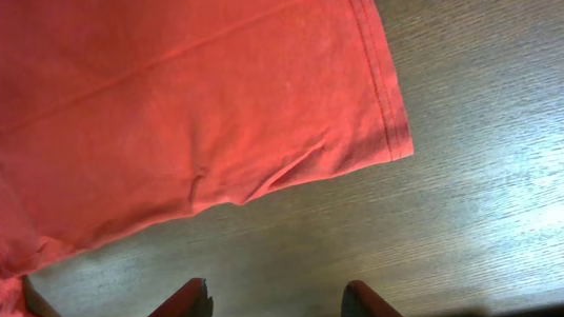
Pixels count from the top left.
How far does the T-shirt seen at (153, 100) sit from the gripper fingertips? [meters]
0.212 m
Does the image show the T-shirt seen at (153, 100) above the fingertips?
yes
